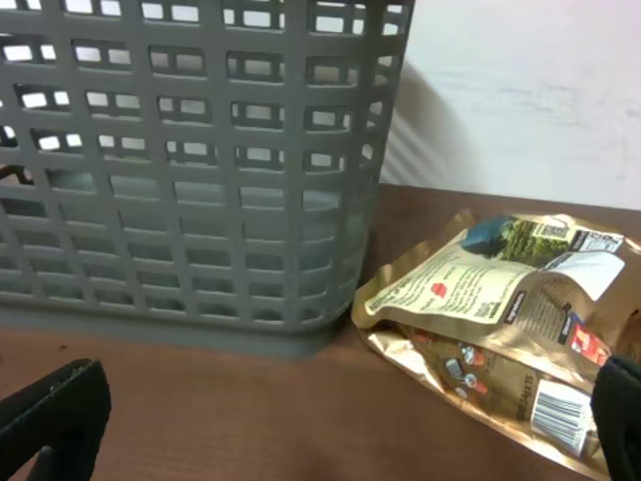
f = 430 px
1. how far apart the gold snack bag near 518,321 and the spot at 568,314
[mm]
32
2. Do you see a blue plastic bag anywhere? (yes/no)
no
